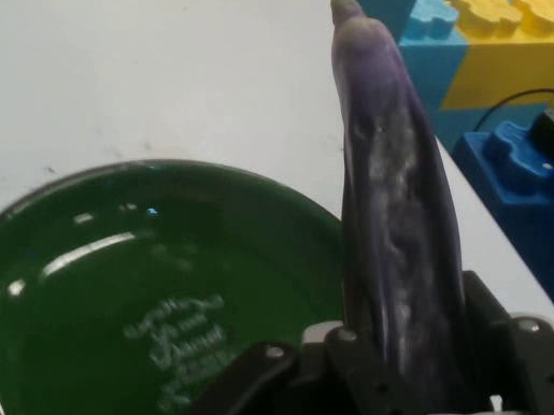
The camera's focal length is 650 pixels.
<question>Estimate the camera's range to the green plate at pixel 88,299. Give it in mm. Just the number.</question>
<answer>338</answer>
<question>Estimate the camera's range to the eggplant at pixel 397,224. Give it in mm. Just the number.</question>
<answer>171</answer>
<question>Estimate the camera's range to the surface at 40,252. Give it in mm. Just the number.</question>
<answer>339</answer>
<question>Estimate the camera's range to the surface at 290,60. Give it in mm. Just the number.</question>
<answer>547</answer>
